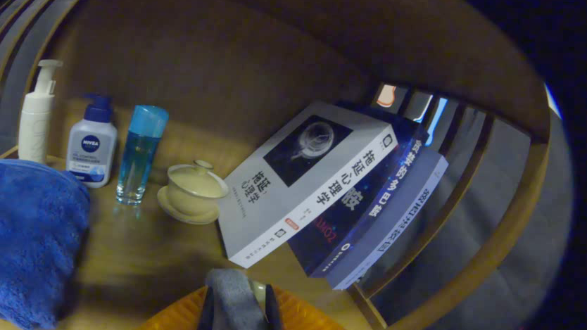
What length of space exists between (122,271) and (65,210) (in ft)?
0.268

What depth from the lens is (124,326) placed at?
9.0 centimetres

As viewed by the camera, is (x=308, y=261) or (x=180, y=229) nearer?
(x=180, y=229)

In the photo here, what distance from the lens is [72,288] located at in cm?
8.7

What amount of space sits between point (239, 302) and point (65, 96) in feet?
1.190

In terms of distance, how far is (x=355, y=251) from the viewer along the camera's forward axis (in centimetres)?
27.3

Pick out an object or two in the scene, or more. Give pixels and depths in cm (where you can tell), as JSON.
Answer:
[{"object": "wooden countertop", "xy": [131, 257], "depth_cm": 16.0}, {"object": "blue towel", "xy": [1, 236]}]

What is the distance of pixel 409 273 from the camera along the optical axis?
24.8 centimetres

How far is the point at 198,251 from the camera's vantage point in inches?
8.64

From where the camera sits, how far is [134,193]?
229 millimetres

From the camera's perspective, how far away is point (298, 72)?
1.131ft

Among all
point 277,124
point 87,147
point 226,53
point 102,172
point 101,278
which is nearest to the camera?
point 101,278

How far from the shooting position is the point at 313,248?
29.1 cm

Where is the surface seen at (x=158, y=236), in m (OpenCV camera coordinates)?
(-0.146, 0.087, 0.208)

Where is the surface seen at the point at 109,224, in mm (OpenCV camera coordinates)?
(-194, 67, 180)

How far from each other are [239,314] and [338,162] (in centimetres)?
18.1

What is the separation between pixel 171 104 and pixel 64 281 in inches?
10.92

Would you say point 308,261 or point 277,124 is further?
point 277,124
